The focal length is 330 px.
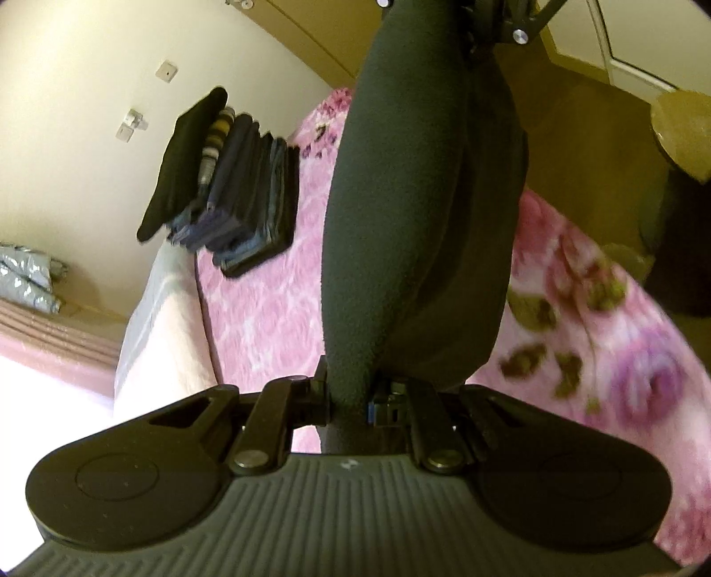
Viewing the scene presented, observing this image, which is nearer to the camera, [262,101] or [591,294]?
[591,294]

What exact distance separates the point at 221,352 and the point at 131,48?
5.544 ft

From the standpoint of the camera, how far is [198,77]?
4.619 feet

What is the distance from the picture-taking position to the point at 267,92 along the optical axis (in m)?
1.65

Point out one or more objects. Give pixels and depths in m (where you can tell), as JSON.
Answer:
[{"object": "dark garment", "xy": [413, 213]}, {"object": "pink blanket", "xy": [267, 302], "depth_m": 0.755}]

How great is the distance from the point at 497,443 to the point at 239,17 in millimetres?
1986

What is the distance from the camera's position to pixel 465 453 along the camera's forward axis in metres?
0.06

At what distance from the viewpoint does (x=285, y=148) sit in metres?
0.85

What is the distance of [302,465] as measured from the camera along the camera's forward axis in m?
0.06

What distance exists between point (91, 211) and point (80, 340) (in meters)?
0.86

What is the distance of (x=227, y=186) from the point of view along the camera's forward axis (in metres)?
0.67

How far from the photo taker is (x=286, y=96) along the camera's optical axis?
1.71 m

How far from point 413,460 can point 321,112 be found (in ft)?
3.33

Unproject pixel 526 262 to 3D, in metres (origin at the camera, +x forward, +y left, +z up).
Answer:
(0.396, -0.234, 0.033)

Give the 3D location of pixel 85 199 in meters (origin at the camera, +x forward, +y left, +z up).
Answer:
(1.576, 1.750, 0.582)

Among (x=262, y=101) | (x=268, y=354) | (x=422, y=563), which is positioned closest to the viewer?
(x=422, y=563)

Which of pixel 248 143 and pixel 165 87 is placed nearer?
pixel 248 143

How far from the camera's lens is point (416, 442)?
67 millimetres
